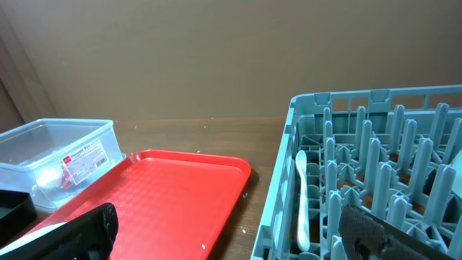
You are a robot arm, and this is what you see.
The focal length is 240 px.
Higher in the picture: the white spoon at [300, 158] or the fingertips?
In the picture, the white spoon at [300, 158] appears higher than the fingertips.
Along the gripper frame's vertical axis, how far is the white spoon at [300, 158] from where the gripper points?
The up/down offset of the white spoon at [300, 158] from the tool axis, in the gripper frame, is 11.4 cm down.
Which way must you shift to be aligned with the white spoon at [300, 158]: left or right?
To reach the white spoon at [300, 158], the hand has to go right.
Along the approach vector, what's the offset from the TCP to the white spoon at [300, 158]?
Projected onto the approach axis, the distance from the fingertips to the white spoon at [300, 158] comes to 22.9 cm.
